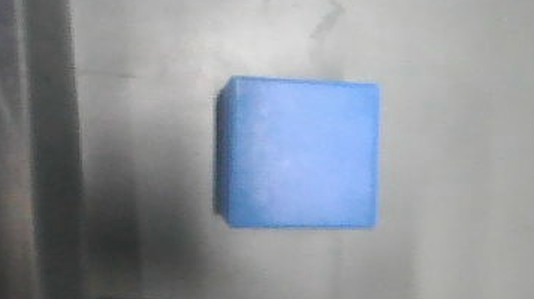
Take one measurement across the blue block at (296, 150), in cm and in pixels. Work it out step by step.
Real span ≈ 3.3 cm
Opposite edges: (294, 228), (299, 80)
Span in pixels = √((299 − 294)² + (228 − 80)²) = 148 px
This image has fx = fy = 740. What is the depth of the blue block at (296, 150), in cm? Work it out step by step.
Depth = focal length × real span / span in pixels = 740 × 3.3 / 148 = 16.5 cm
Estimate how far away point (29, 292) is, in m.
0.189
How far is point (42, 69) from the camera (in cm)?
18.6
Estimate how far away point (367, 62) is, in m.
0.213
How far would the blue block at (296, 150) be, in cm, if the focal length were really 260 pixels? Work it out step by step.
Depth = focal length × real span / span in pixels = 260 × 3.3 / 148 = 5.8 cm
